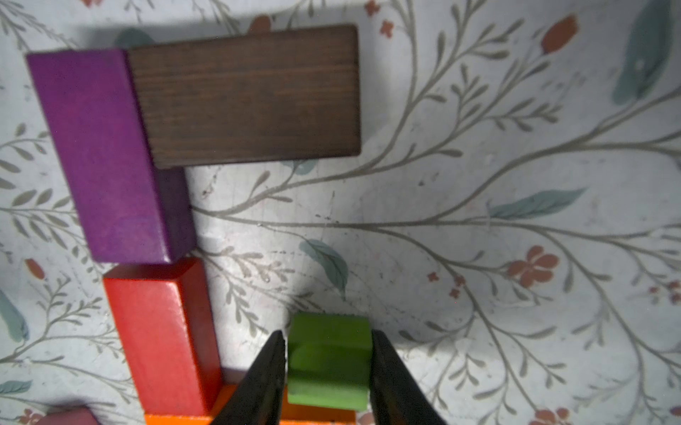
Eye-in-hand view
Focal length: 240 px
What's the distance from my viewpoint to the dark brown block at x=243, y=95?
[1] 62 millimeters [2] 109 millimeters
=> 1
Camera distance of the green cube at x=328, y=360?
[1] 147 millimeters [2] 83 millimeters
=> 2
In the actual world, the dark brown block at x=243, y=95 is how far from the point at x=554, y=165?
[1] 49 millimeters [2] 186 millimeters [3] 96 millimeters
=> 3
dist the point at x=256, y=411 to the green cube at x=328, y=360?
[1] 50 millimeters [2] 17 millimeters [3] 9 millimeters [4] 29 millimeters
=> 4
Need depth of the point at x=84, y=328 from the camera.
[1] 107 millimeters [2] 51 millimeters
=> 1
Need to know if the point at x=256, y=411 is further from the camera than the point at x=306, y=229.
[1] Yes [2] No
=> 2
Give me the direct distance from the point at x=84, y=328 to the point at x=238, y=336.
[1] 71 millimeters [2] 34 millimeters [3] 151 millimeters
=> 1
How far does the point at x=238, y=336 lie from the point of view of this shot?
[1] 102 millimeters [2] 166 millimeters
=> 1
